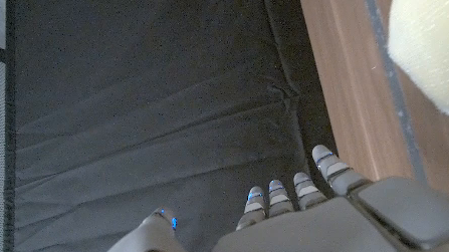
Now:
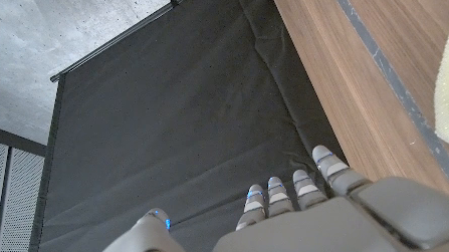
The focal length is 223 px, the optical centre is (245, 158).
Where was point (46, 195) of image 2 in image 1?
[14, 102]
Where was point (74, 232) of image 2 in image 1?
[51, 141]
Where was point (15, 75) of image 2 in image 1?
out of view
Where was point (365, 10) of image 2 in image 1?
out of view
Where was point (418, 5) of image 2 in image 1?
out of view
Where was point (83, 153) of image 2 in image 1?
[50, 59]
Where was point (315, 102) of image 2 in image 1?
[301, 24]
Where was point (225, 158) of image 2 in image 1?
[203, 77]
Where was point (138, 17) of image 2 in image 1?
out of view
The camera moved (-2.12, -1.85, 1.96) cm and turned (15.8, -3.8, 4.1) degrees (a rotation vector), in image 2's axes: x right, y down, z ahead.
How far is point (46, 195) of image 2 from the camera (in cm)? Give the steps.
Same point in image 1: (14, 102)
Lens distortion: small, but non-square pixels can throw off triangulation
Depth ≈ 67.7 cm
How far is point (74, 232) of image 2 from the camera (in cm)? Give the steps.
Same point in image 1: (51, 141)
Lens distortion: small, but non-square pixels can throw off triangulation
Depth ≈ 59.0 cm
